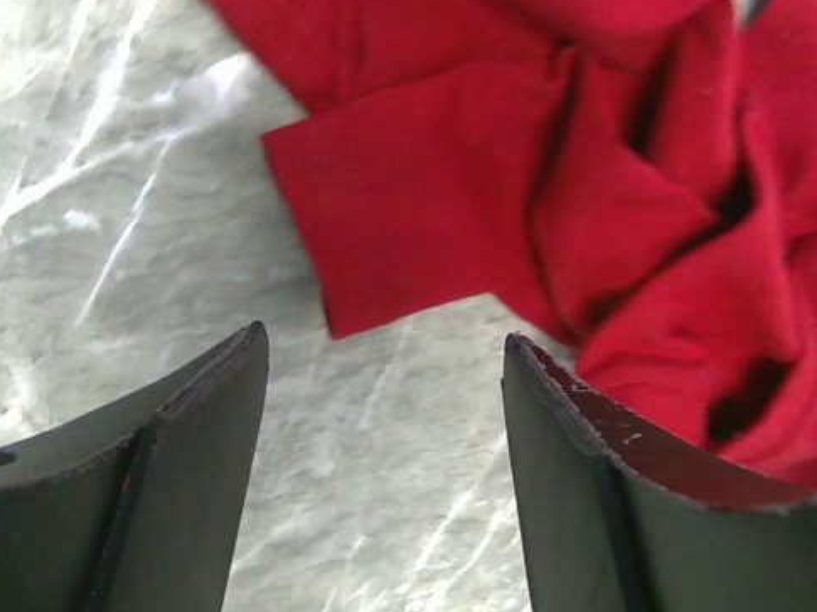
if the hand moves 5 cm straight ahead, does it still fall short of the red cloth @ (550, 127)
Yes.
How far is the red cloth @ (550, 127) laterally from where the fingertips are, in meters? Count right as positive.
0.051
